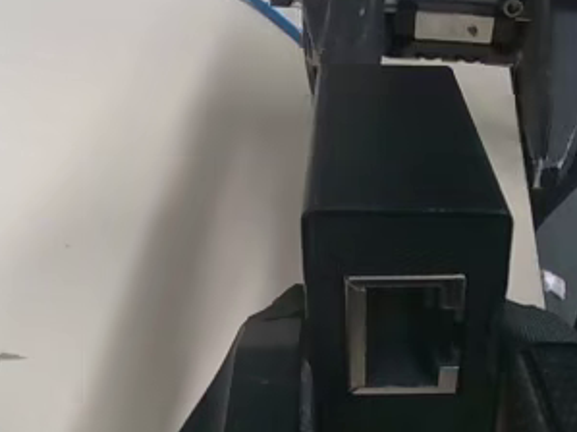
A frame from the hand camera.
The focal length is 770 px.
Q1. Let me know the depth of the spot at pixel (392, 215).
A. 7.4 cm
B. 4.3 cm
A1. A.

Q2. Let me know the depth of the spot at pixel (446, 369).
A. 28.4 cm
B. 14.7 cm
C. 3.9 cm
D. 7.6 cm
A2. D.

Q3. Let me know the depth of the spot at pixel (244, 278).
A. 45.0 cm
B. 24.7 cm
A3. B.

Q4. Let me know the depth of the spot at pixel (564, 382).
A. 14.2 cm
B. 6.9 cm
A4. B.

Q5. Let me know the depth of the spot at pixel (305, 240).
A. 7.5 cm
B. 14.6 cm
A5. A.

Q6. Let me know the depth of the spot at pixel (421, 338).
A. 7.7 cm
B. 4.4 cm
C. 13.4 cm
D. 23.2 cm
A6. A.

